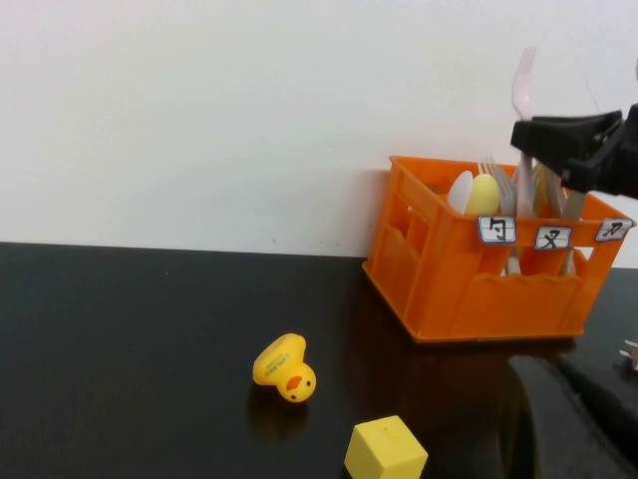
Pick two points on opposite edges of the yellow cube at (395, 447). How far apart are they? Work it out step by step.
Real size ≈ 4.9 cm
Edge pixels: (348, 447), (422, 447)
Size in the image = 422 - 348 = 74 px
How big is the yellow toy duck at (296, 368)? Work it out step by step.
Real size ≈ 4.5 cm
Edge pixels: (263, 351), (315, 379)
Size in the image = √((315 - 263)² + (379 - 351)²) = 59 px
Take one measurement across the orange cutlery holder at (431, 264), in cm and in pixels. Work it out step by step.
Real size ≈ 23.0 cm
Edge pixels: (375, 234), (598, 291)
Size in the image = √((598 - 375)² + (291 - 234)²) = 230 px
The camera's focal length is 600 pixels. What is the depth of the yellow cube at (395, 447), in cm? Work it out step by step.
Depth = focal length · real size / size in the image = 600 · 4.9 / 74 = 39.7 cm
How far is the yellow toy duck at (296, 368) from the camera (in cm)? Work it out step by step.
Depth = focal length · real size / size in the image = 600 · 4.5 / 59 = 45.8 cm
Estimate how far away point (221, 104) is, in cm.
57.1
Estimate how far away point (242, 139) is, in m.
0.59
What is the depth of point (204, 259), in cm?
63.0
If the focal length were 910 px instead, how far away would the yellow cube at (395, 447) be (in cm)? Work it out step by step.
Depth = focal length · real size / size in the image = 910 · 4.9 / 74 = 60.3 cm
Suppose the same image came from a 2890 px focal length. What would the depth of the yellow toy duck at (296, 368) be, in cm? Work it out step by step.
Depth = focal length · real size / size in the image = 2890 · 4.5 / 59 = 220.4 cm
